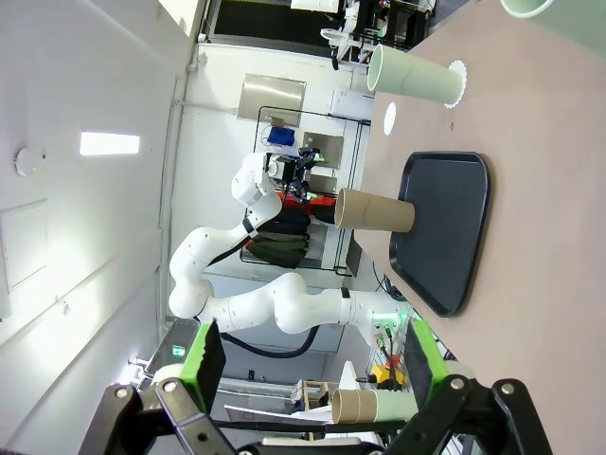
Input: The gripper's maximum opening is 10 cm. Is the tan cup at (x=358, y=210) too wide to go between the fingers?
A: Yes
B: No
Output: B
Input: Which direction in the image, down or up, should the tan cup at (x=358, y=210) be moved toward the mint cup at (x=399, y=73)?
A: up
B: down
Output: A
